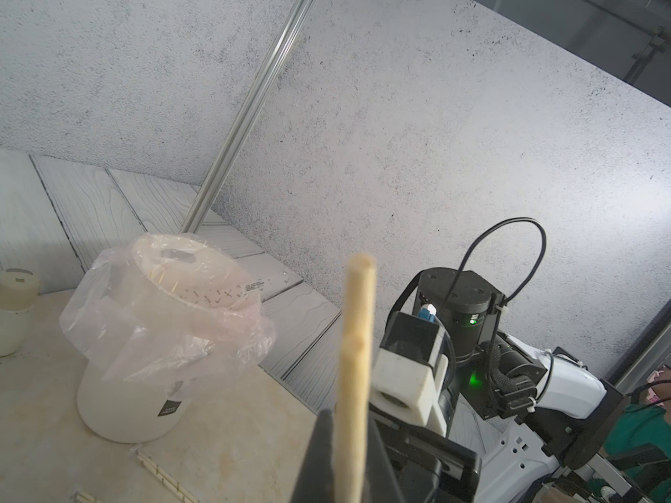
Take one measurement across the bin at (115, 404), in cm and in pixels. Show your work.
Physical size ≈ 19.7 cm
Opposite edges: (98, 258), (200, 390)
Apparent size = sqrt((200 - 98)^2 + (390 - 258)^2) = 167 px
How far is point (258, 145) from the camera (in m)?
0.834
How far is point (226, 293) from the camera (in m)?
0.512
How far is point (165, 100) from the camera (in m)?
0.617
